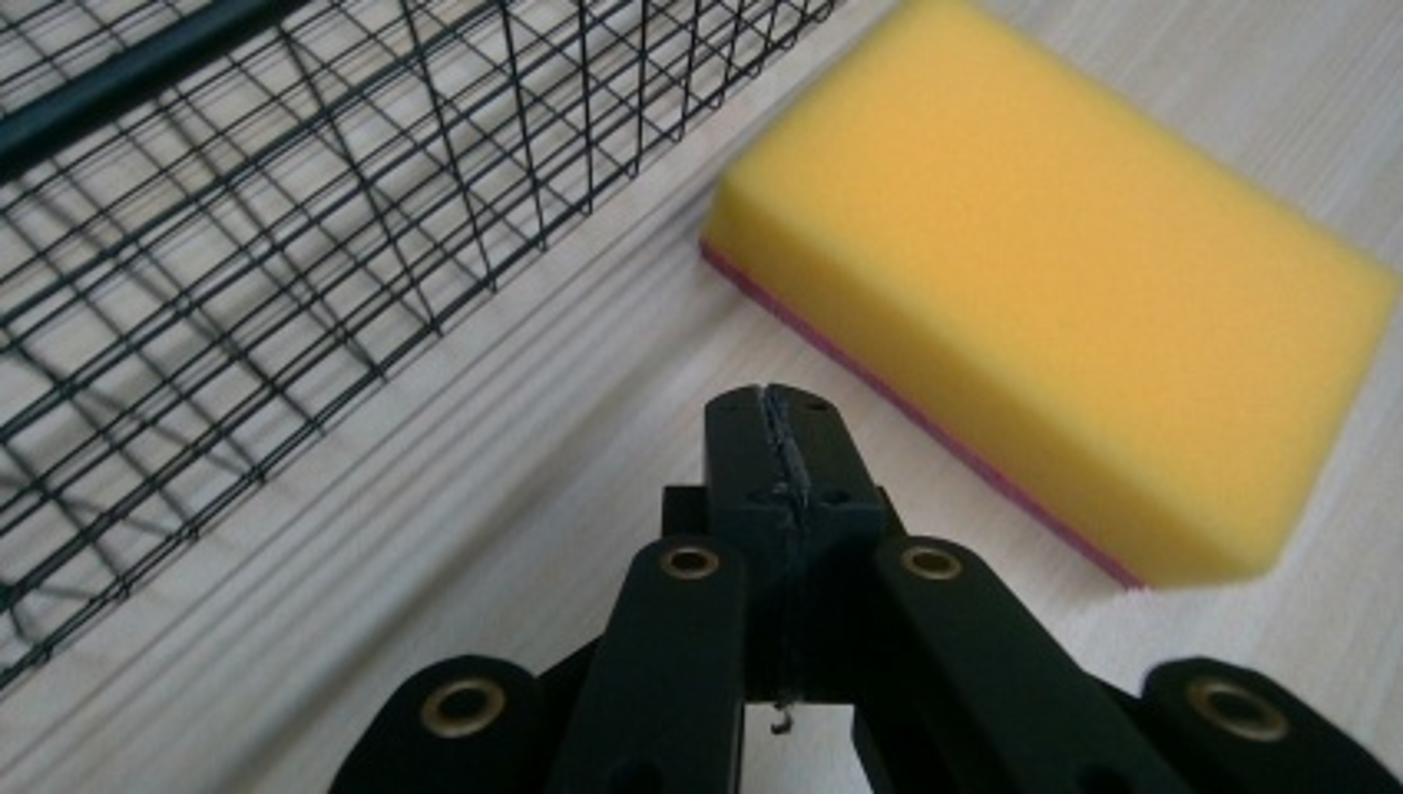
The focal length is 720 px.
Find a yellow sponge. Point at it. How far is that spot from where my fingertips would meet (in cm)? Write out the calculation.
Where the fingertips would meet: at (763, 445), depth ≈ 11.4 cm
Yellow sponge: at (1106, 315), depth ≈ 12.2 cm
Forward = object depth - fingertip depth = 12.2 - 11.4 = 0.8 cm
Right of the fingertips ≈ 6.0 cm
Down from the fingertips ≈ -2.1 cm
Straight-line distance = √(forward² + right² + down²) = √(0.8² + 6.0² + (-2.1)²) = 6.4 cm
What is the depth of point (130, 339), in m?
0.134
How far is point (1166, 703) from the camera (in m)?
0.055
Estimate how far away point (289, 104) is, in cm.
15.4
